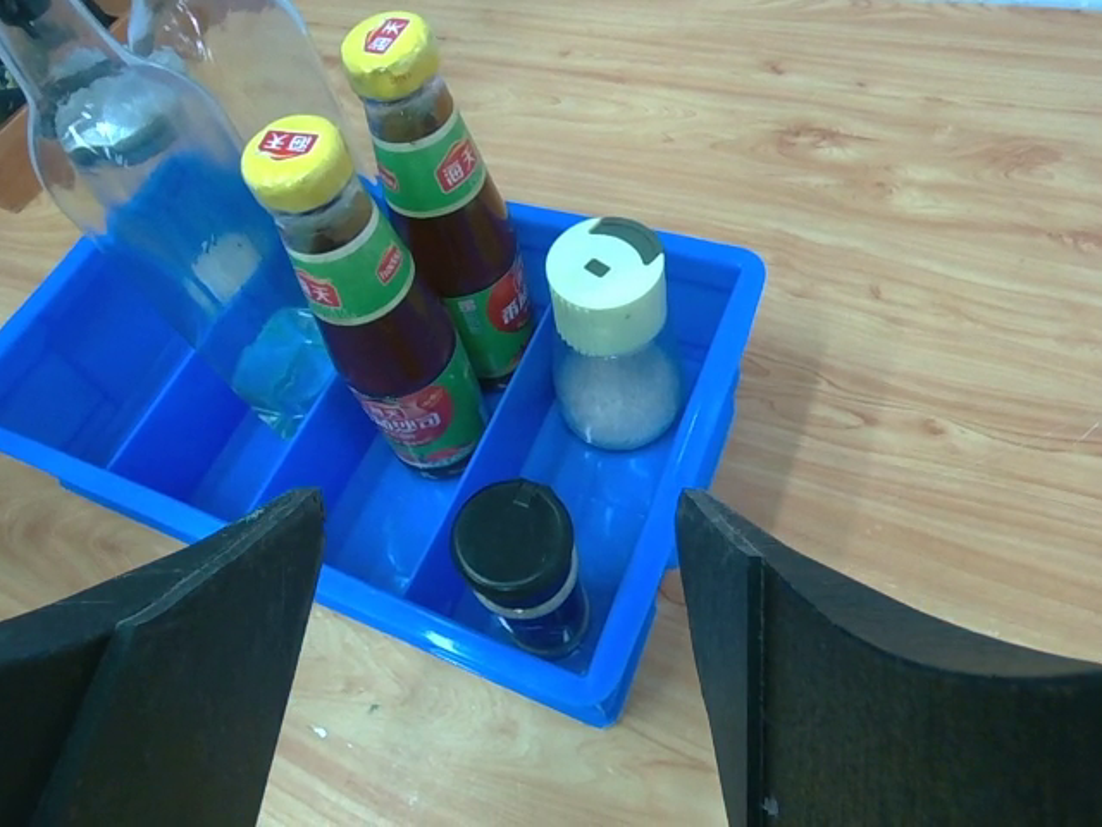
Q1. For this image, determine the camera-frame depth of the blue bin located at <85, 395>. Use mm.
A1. The camera is 409 mm from the blue bin located at <85, 395>.

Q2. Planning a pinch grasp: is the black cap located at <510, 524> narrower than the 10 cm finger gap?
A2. yep

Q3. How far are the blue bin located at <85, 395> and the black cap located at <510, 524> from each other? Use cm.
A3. About 29.7 cm apart.

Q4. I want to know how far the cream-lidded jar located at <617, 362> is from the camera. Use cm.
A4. Roughly 30.8 cm.

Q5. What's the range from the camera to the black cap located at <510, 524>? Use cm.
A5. About 24.2 cm.

